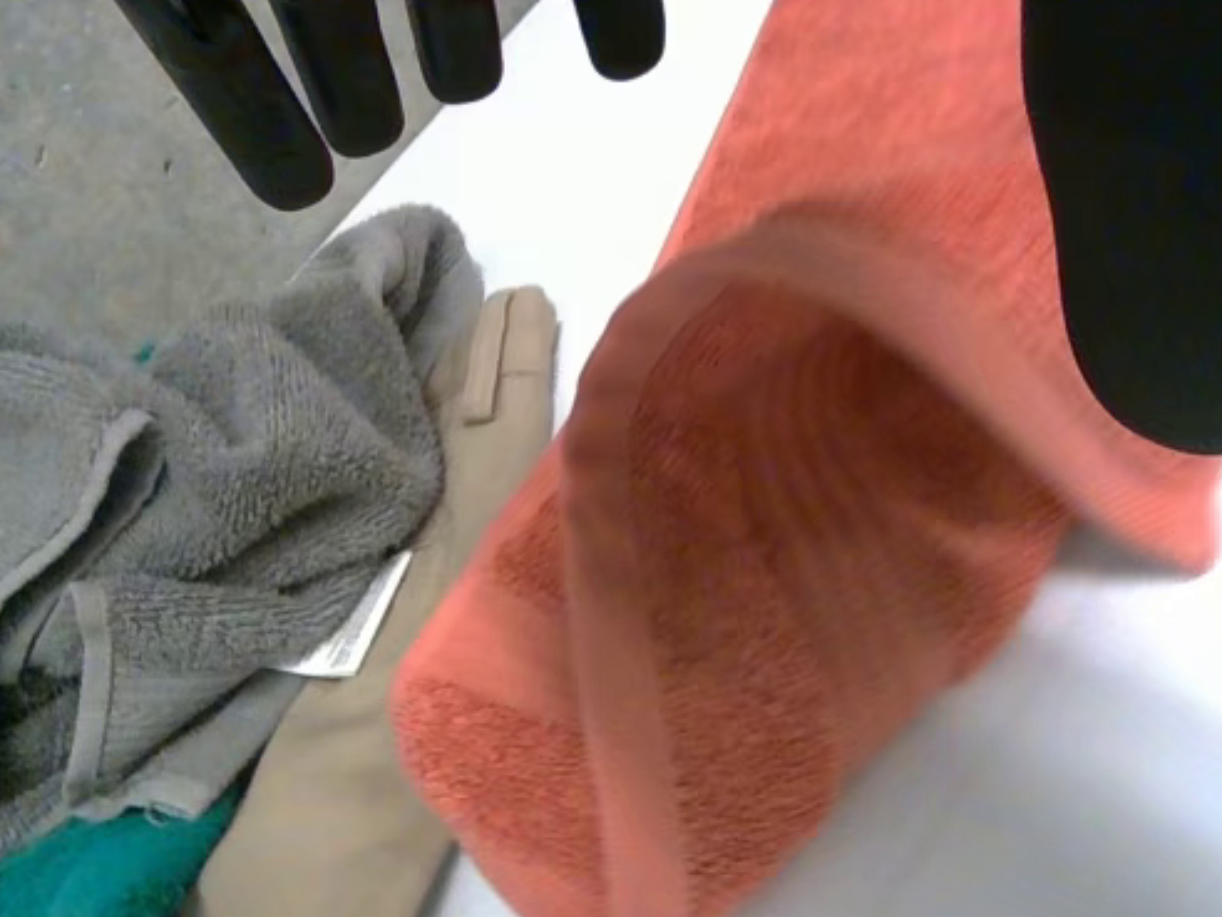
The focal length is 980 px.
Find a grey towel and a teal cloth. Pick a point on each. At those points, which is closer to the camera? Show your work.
Grey towel: pixel (103, 535), depth ≈ 29.8 cm
Teal cloth: pixel (98, 888), depth ≈ 24.3 cm
Compare the depths: 24.3 < 29.8
Closer: teal cloth
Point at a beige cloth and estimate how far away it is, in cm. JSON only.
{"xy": [329, 858], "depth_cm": 24.0}
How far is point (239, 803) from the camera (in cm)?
27.2
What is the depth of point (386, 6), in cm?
62.5
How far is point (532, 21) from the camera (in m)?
0.65
